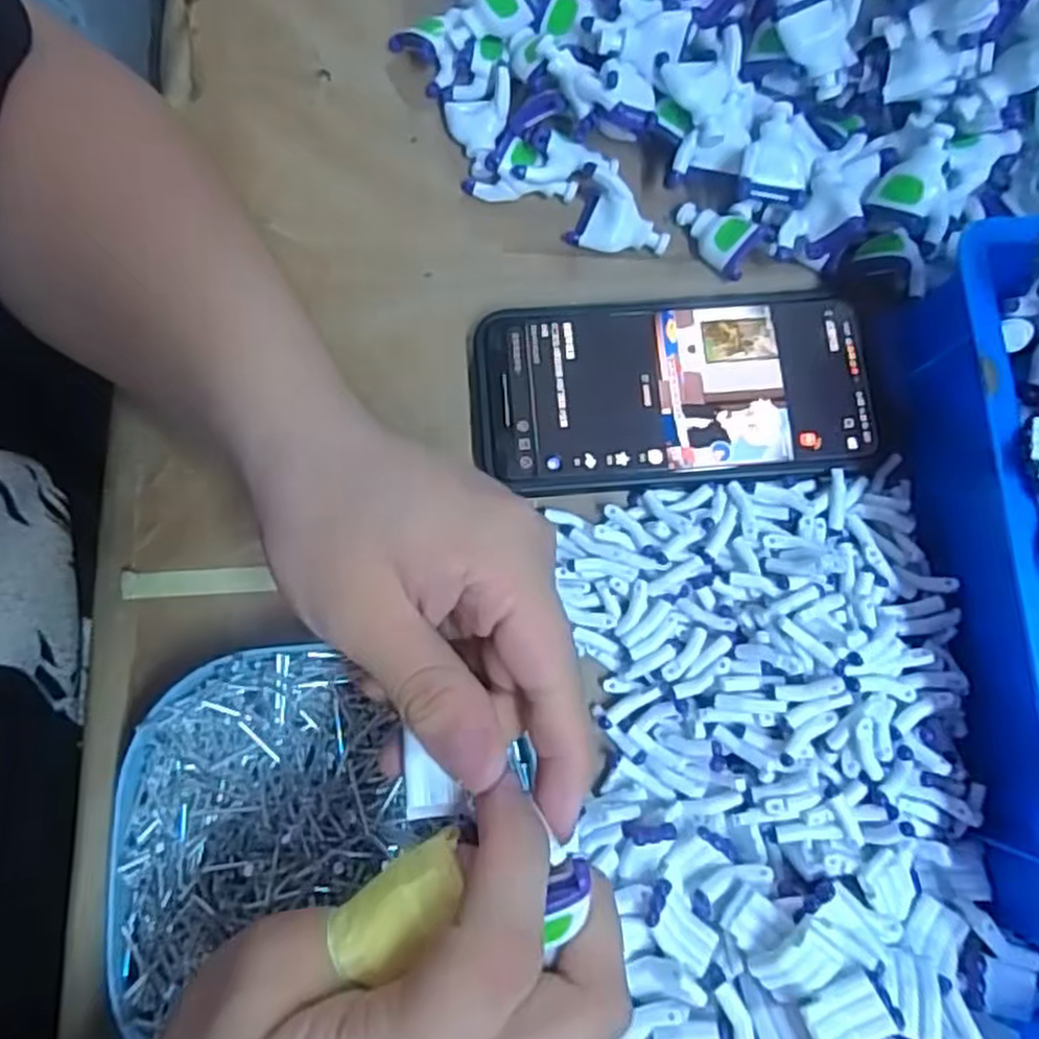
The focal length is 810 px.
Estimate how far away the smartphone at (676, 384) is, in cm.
33.1
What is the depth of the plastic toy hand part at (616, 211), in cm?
34.7
